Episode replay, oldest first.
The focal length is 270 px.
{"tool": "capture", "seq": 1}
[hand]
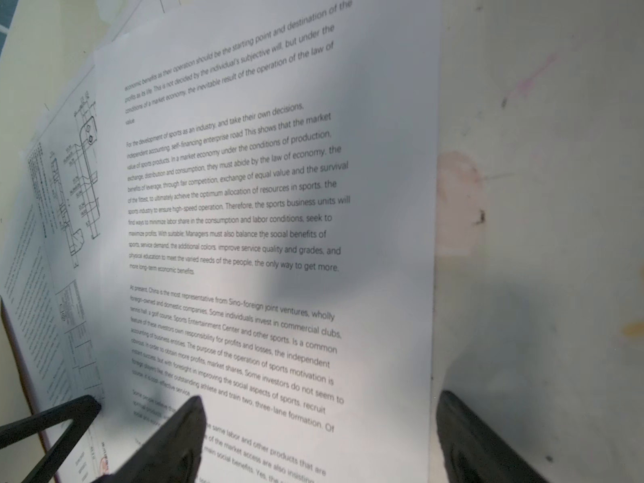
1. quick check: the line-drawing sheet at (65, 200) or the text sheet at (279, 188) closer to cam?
The text sheet
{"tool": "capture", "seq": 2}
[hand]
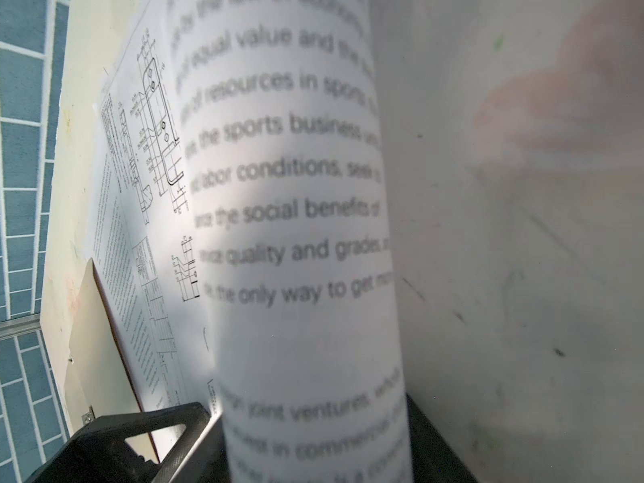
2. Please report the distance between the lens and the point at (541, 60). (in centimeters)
Roughly 6.4 cm
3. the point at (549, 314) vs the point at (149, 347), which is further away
The point at (149, 347)
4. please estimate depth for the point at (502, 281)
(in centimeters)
Roughly 7.2 cm
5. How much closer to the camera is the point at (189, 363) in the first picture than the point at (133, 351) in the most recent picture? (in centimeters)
10.5 cm
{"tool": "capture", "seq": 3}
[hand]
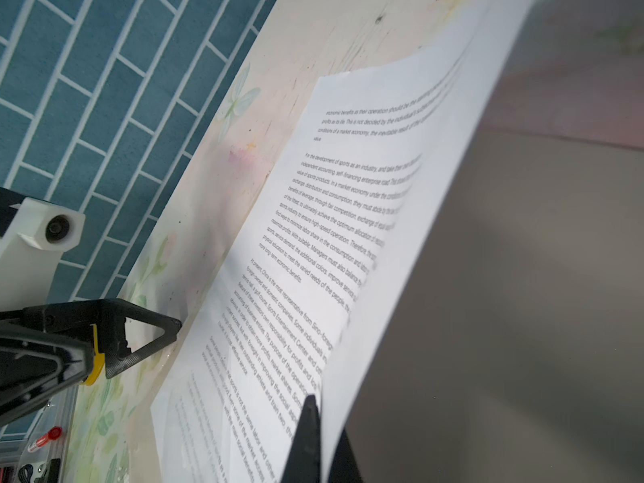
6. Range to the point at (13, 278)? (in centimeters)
Roughly 17.5 cm
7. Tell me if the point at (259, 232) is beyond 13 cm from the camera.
Yes
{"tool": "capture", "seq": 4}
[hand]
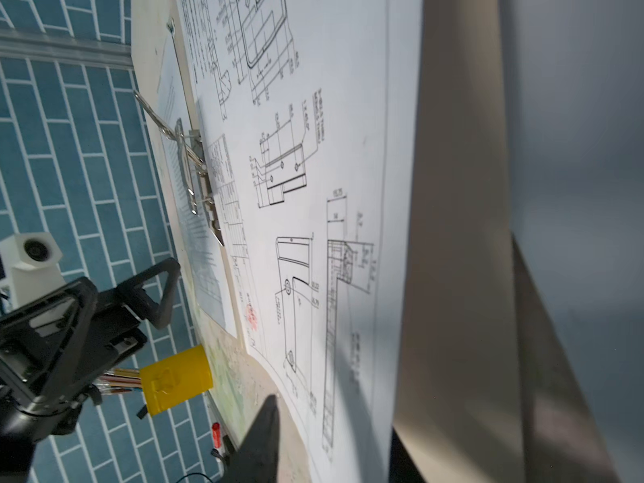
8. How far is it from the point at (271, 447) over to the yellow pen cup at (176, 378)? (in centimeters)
Roughly 54.6 cm
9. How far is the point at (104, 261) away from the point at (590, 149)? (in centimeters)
Roughly 73.2 cm
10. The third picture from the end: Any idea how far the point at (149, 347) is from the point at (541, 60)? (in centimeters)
Roughly 28.7 cm
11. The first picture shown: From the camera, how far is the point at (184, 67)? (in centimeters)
Roughly 14.6 cm
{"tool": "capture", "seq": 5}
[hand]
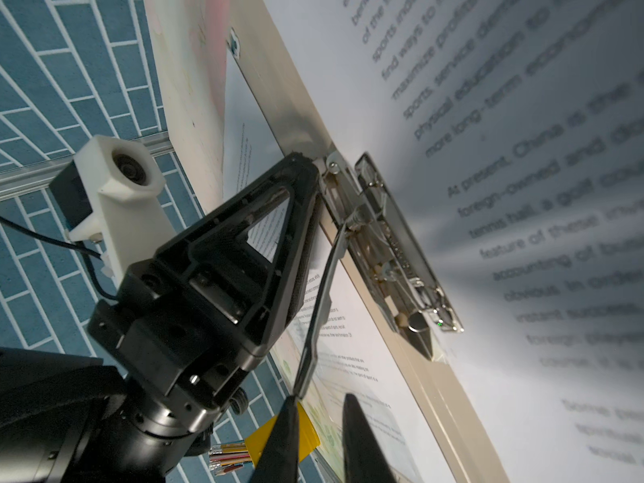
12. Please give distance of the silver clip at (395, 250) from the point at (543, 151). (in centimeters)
Roughly 5.8 cm
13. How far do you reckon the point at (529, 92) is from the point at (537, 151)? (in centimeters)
Roughly 1.2 cm
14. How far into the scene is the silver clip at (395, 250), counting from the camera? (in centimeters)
Roughly 11.3 cm
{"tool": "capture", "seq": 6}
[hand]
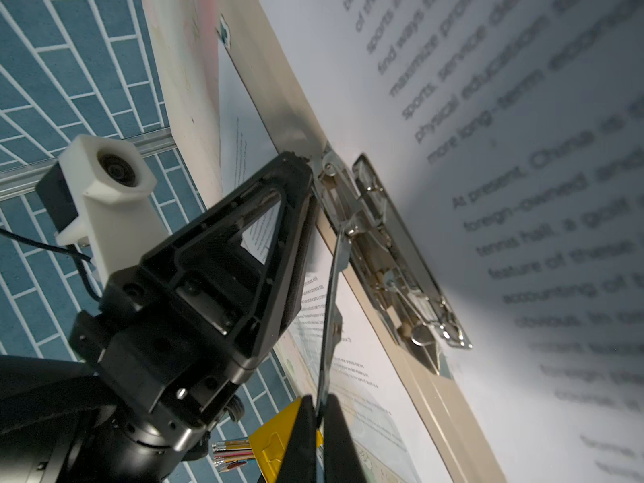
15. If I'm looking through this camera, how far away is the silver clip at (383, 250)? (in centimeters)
Roughly 10.7 cm
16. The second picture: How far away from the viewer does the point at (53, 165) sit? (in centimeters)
Roughly 39.9 cm
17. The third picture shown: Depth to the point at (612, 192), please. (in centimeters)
Roughly 8.3 cm
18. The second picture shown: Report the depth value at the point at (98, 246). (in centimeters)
Roughly 28.8 cm
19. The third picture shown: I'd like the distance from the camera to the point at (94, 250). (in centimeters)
Roughly 45.7 cm
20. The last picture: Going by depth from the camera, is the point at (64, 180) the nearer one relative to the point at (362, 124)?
No
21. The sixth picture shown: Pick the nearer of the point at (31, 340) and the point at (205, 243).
The point at (205, 243)
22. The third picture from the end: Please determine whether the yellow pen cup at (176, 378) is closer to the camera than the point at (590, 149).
No
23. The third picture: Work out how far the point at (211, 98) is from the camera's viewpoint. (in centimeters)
Roughly 44.8 cm
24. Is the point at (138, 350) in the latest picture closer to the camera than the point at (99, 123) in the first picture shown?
Yes
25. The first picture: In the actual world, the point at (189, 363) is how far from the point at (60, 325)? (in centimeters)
Roughly 15.3 cm
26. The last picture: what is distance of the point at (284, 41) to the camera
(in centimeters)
Roughly 10.9 cm
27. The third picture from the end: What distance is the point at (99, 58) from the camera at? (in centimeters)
Roughly 55.1 cm
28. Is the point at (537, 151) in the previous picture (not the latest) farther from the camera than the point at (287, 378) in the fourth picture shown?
No
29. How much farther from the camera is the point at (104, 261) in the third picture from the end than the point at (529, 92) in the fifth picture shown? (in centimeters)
50.7 cm
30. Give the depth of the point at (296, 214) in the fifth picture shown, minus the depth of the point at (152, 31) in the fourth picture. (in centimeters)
-22.6 cm
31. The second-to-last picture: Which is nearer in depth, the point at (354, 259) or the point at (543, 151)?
The point at (543, 151)
